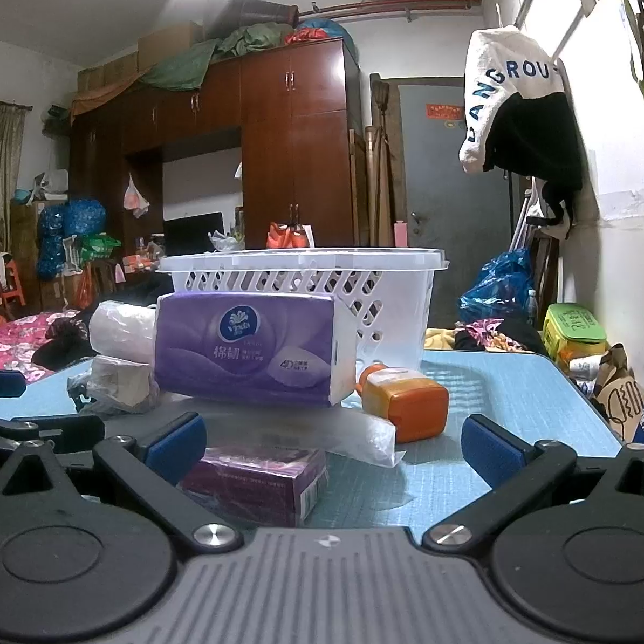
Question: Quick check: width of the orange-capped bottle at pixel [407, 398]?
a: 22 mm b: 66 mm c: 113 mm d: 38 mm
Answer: b

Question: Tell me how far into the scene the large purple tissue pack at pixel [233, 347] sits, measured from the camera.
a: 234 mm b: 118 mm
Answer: a

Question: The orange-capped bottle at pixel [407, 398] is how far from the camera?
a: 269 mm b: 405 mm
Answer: a

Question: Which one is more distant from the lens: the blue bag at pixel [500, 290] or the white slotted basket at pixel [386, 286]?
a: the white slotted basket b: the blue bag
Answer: b

